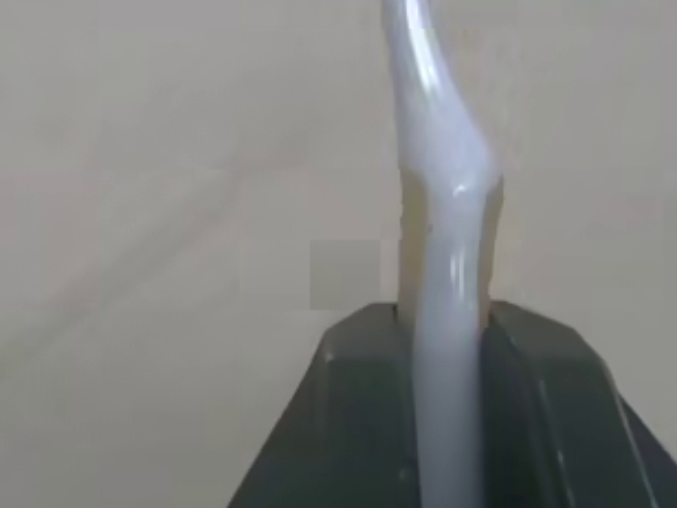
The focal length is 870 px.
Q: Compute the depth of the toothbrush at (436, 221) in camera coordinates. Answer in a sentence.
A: The estimated depth of the toothbrush at (436, 221) from the camera is 3.7 inches.
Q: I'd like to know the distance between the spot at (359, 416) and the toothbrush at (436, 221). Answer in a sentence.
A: As the crow flies, the spot at (359, 416) to the toothbrush at (436, 221) is 1.3 inches.
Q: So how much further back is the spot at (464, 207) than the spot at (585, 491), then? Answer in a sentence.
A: Seen from the camera, the spot at (464, 207) lies further off than the spot at (585, 491) by about 1.3 inches.
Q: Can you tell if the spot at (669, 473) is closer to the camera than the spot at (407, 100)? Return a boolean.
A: True
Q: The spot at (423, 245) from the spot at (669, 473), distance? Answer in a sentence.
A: Going straight from the spot at (423, 245) to the spot at (669, 473) covers 1.5 inches.
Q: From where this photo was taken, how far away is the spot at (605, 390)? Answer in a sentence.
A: The spot at (605, 390) appears at a camera distance of 2.7 inches.
